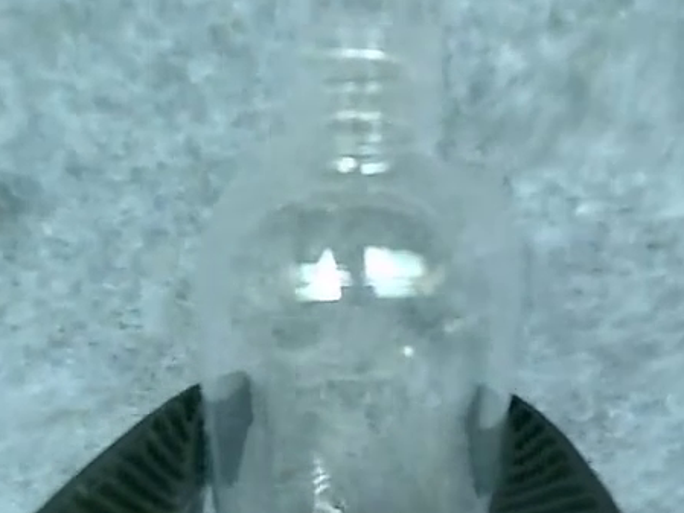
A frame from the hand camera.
Question: For this image, is pixel (35, 60) less than 67 millimetres away from the camera?
Answer: no

Question: Kindly provide the distance between pixel (162, 131) and pixel (12, 265).
Answer: Somewhere around 34 millimetres.

Question: What is the depth value of pixel (402, 308)?
Answer: 102 millimetres from the camera.

Question: Can you estimate how far pixel (402, 308) is from pixel (349, 197)?
Answer: I'd say 19 millimetres.

